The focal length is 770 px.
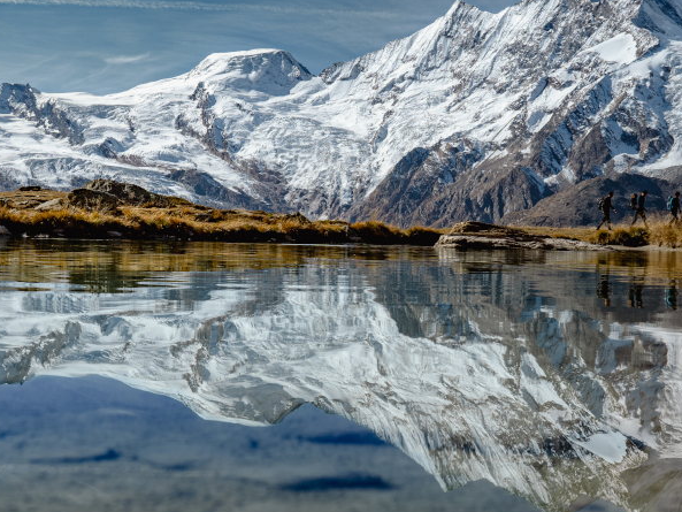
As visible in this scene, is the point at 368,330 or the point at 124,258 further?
the point at 124,258

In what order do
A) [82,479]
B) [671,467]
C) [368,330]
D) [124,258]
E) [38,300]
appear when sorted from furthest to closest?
1. [124,258]
2. [38,300]
3. [368,330]
4. [671,467]
5. [82,479]

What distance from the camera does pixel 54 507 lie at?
2515 mm

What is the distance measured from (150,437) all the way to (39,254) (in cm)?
1645

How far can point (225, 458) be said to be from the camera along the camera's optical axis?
125 inches

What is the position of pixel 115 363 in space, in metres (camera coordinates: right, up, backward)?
(-1.49, -0.71, -4.90)

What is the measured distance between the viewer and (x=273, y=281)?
39.0 feet

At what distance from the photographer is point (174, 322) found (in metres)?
6.77

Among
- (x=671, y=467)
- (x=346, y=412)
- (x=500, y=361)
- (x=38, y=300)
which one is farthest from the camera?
(x=38, y=300)

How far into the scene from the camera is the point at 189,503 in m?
2.64

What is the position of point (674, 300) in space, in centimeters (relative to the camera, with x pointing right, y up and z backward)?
(420, -59, -1043)

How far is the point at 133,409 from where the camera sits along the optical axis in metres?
3.82

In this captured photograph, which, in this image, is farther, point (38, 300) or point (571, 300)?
point (571, 300)

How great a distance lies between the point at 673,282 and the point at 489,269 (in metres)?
4.46

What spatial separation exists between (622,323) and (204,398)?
5.08 metres

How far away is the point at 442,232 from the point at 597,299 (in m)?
34.0

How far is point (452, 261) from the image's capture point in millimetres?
21954

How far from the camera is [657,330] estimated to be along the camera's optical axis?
290 inches

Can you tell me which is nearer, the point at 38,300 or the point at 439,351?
the point at 439,351

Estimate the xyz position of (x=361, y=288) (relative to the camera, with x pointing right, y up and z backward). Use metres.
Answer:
(0.26, -0.47, -11.22)

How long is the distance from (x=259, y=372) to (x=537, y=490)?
2.21 metres

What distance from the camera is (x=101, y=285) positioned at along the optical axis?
1016 centimetres

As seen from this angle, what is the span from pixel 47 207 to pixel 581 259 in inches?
984
